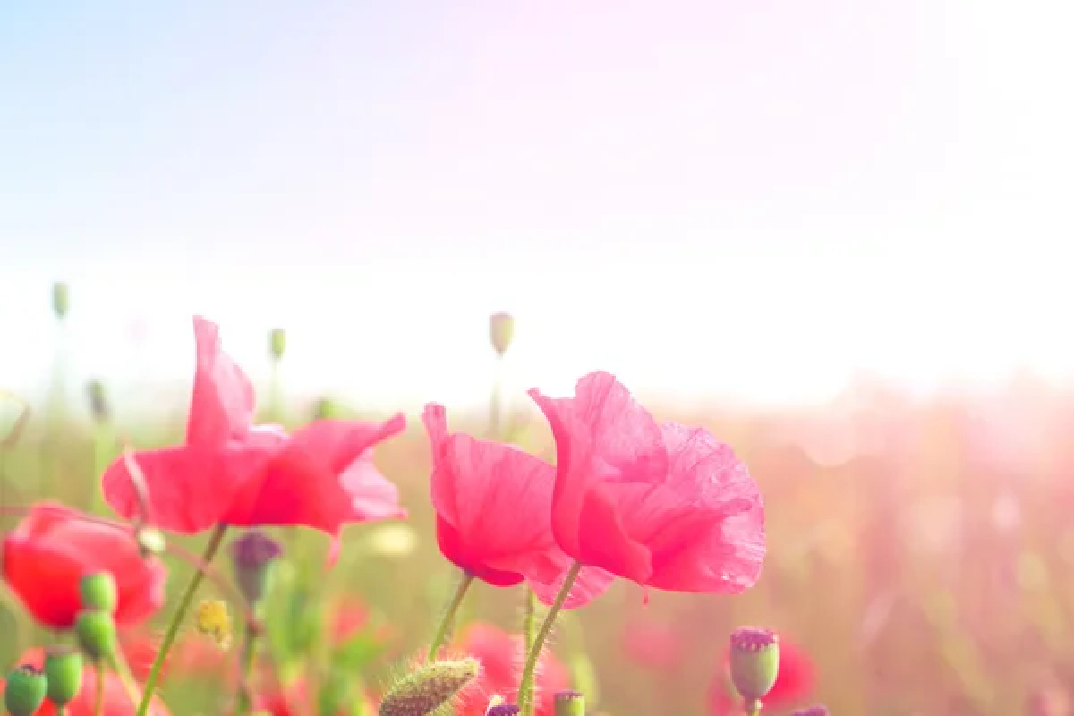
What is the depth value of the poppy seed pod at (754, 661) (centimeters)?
approx. 42.3 centimeters

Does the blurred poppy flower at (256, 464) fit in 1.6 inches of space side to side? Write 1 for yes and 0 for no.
0

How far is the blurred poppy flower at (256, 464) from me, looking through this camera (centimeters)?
approx. 40.7 centimeters

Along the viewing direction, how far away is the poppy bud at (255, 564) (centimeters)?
approx. 49.8 centimeters

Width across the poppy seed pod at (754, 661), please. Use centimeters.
approx. 1.1 centimeters

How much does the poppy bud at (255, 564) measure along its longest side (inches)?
approx. 0.7 inches

